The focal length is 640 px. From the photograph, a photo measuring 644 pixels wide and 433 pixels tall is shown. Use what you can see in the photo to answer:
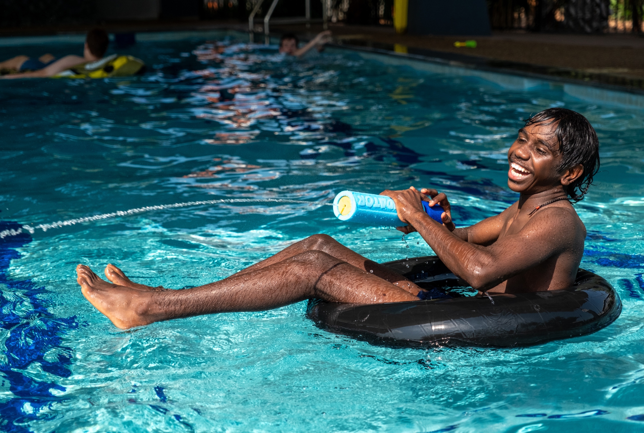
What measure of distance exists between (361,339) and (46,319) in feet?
5.44

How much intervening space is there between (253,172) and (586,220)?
9.86 ft

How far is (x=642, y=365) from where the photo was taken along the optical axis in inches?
108

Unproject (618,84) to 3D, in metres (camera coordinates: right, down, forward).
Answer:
(3.65, -1.63, 7.84)

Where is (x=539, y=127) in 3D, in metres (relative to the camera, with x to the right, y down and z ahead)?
(0.93, -0.38, 2.72)

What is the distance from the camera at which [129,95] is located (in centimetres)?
1023

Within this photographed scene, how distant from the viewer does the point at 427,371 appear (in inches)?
106

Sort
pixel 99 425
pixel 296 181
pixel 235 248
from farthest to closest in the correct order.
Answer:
pixel 296 181 > pixel 235 248 > pixel 99 425

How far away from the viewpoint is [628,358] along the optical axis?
280 centimetres

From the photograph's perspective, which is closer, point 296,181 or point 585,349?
point 585,349

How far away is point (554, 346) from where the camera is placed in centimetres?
285

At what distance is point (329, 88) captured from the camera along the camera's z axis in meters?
10.8

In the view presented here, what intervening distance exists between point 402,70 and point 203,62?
4879 mm

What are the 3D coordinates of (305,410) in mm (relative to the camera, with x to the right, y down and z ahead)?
(-63, 750, 2457)

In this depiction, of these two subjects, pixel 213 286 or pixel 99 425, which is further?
pixel 213 286

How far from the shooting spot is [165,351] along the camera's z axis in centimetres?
290

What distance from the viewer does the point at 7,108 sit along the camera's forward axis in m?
9.02

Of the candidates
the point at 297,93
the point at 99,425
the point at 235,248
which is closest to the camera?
the point at 99,425

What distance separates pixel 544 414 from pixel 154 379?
1.57 m

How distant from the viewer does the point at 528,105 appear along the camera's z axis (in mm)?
8602

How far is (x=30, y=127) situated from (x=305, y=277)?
6168mm

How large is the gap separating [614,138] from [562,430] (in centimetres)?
524

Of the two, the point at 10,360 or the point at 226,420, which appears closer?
the point at 226,420
